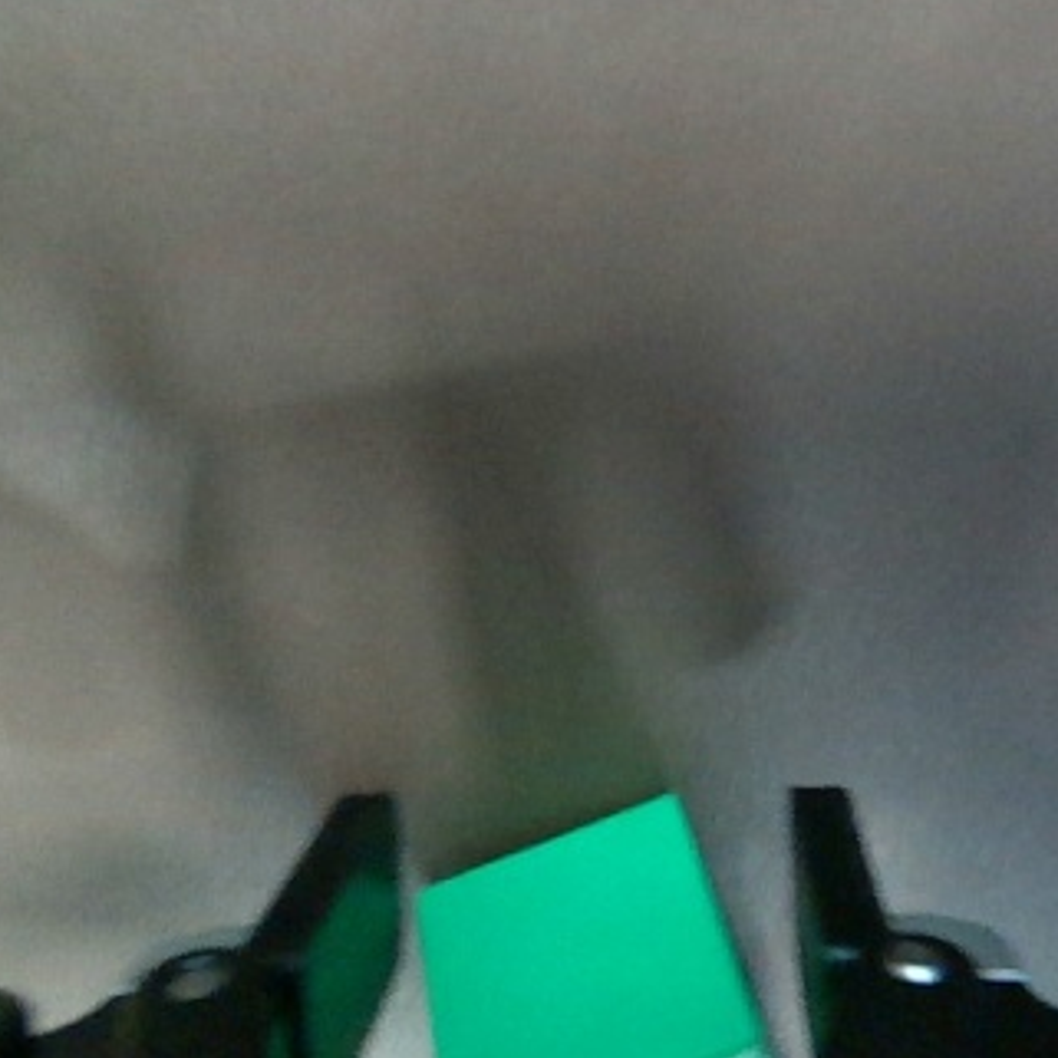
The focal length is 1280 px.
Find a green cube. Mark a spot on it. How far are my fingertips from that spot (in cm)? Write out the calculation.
Where the fingertips would meet: pixel (586, 848), depth ~ 16.4 cm
Green cube: pixel (588, 987), depth ~ 14.7 cm
Forward = object depth - fingertip depth = 14.7 - 16.4 = -1.7 cm
Right of the fingertips ~ 0.1 cm
Down from the fingertips ~ 1.0 cm
Straight-line distance = sqrt(forward**2 + right**2 + down**2) = sqrt((-1.7)**2 + 0.1**2 + 1.0**2) = 2.0 cm
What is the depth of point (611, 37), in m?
0.125
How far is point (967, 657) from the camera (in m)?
0.174
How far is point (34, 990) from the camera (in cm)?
16.8
